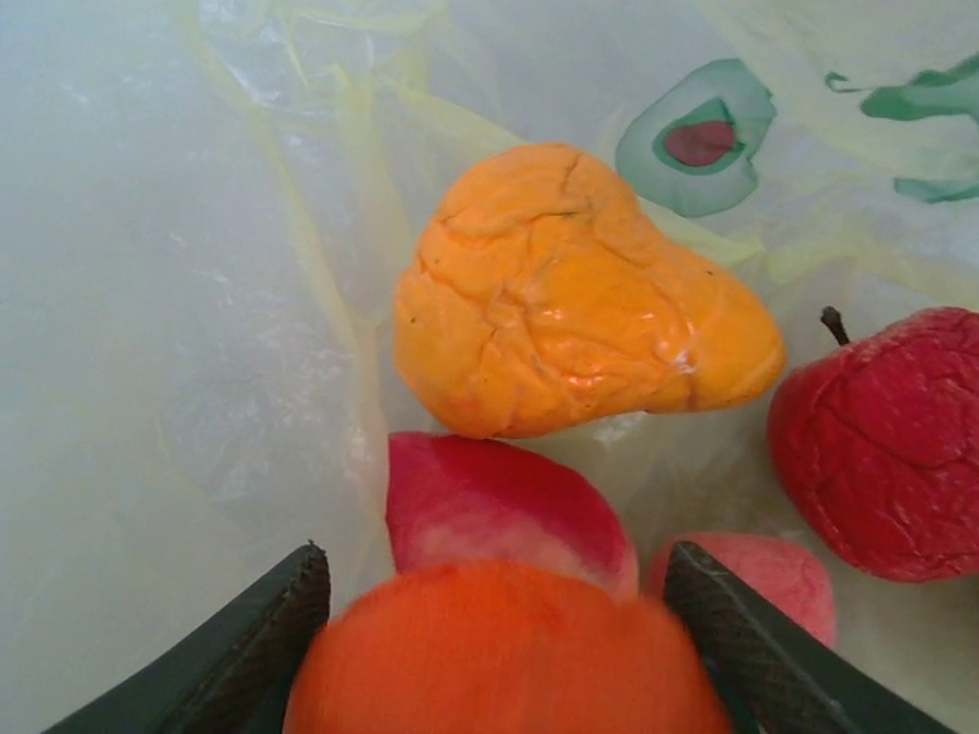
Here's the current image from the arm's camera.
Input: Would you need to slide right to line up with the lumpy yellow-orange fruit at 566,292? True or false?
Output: true
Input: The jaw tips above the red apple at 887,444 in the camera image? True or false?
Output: False.
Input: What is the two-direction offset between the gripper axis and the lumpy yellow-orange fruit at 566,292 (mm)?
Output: It's 13 millimeters to the right and 34 millimeters up.
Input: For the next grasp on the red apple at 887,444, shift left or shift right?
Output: Right, that's it.
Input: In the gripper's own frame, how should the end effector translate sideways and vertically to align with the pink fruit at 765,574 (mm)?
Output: The sideways and vertical offset from the gripper's axis to the pink fruit at 765,574 is 58 millimeters to the right and 24 millimeters down.
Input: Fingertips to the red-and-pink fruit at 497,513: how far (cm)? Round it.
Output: 2 centimeters, roughly.
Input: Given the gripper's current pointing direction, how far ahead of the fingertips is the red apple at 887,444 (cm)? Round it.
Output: Estimated 4 centimeters.
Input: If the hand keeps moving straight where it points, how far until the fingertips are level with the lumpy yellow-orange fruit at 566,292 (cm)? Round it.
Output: I'd say 4 centimeters.
